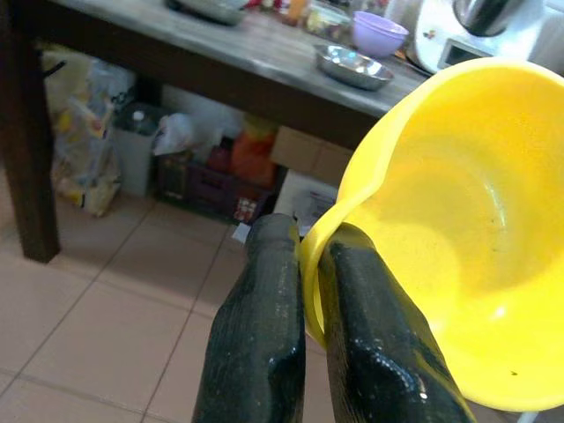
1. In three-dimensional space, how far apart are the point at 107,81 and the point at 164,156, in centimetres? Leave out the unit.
28.6
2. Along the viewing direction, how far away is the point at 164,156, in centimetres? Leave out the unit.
122.7
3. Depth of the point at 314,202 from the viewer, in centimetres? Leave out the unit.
114.3
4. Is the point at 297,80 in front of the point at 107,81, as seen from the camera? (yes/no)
Yes.
